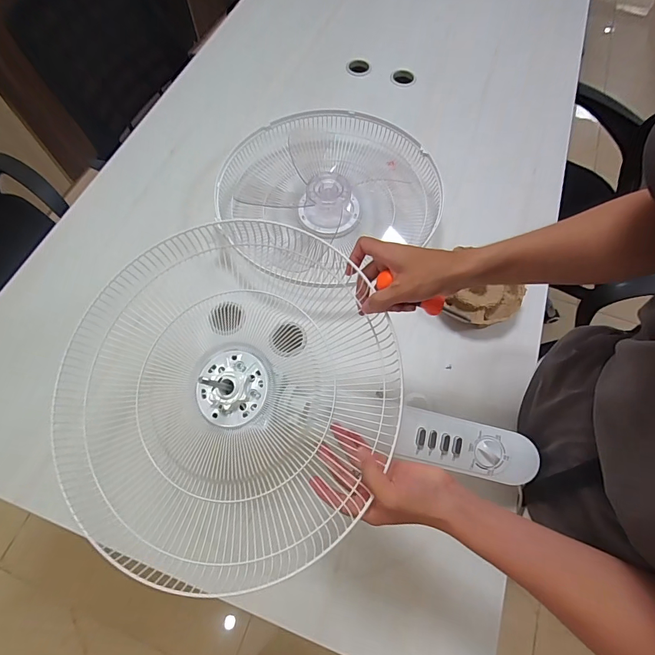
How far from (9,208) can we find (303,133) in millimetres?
951

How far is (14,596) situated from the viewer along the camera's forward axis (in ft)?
3.654

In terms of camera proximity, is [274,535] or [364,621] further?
[364,621]

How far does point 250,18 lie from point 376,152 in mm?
662

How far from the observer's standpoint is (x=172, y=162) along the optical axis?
855 millimetres

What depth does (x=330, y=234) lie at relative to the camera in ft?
2.591

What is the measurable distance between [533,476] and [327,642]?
14.14 inches

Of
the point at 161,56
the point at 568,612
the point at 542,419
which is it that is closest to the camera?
the point at 568,612

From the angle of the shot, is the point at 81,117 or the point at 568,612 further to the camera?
the point at 81,117

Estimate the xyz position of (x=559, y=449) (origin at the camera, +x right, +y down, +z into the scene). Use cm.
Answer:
(30.2, 15.9, 49.7)

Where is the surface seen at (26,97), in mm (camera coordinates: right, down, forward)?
(-1078, -823, 1369)

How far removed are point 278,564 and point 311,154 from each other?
79.5 centimetres

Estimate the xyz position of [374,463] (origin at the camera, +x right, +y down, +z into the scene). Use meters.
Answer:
(0.050, 0.144, 0.404)

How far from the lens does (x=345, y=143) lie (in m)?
0.887

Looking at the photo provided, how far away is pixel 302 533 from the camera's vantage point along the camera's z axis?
0.432m

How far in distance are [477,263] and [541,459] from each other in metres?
0.312

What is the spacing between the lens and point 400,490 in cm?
38.3

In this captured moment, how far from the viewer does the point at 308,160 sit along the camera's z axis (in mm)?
865

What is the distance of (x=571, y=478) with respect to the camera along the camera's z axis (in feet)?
1.540

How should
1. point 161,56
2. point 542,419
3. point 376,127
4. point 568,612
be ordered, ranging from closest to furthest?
point 568,612 < point 542,419 < point 376,127 < point 161,56

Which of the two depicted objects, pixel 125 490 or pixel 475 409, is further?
pixel 475 409

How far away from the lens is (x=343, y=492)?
17.28 inches

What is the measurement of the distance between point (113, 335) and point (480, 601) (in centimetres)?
64.2
